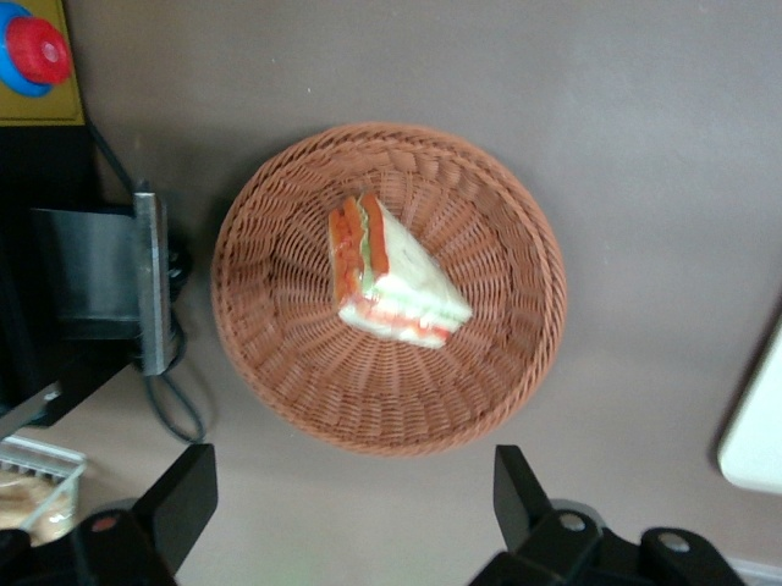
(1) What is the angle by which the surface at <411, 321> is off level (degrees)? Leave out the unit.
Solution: 47
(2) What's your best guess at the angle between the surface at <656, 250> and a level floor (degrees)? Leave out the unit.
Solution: 0
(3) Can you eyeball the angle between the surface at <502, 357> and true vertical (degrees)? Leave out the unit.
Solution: 29
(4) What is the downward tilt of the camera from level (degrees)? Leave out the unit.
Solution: 69
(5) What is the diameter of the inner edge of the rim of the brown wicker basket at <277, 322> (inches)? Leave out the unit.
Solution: 11
